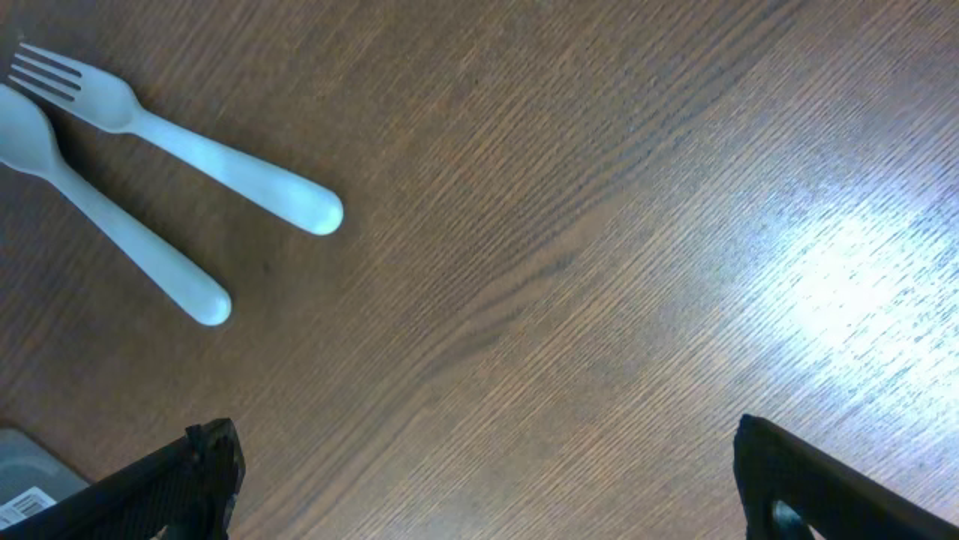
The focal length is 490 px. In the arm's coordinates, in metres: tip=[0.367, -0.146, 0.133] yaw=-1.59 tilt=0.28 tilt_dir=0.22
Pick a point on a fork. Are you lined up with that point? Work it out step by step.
Fork: pixel (101, 102)
Where the gripper would land: (496, 296)
Error right in the image ≈ -0.184 m
Error up in the image ≈ 0.088 m
Image right, in the arm's axes = (cos(yaw), sin(yaw)) = (cos(-1.59), sin(-1.59)) = (-0.019, -1.000)
Image up, in the arm's axes = (-sin(yaw), cos(yaw)) = (1.000, -0.019)
Move = error right × image right + error up × image up = -0.184 × (-0.019, -1.000) + 0.088 × (1.000, -0.019) = (0.091, 0.182) m
Goal = tip + move = (0.367, -0.146) + (0.091, 0.182) = (0.458, 0.036) m
Length of the move = √(0.091² + 0.182²) = 0.203 m
Lined up (within 0.02 m)? 0.203 ≥ 0.02, so no
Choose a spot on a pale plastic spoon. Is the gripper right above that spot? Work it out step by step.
Pale plastic spoon: pixel (27, 143)
Where the gripper would land: (496, 296)
Error right in the image ≈ -0.222 m
Error up in the image ≈ 0.070 m
Image right, in the arm's axes = (cos(yaw), sin(yaw)) = (cos(-1.59), sin(-1.59)) = (-0.019, -1.000)
Image up, in the arm's axes = (-sin(yaw), cos(yaw)) = (1.000, -0.019)
Move = error right × image right + error up × image up = -0.222 × (-0.019, -1.000) + 0.070 × (1.000, -0.019) = (0.074, 0.221) m
Goal = tip + move = (0.367, -0.146) + (0.074, 0.221) = (0.441, 0.075) m
Length of the move = √(0.074² + 0.221²) = 0.233 m
Lined up (within 0.02 m)? 0.233 ≥ 0.02, so no
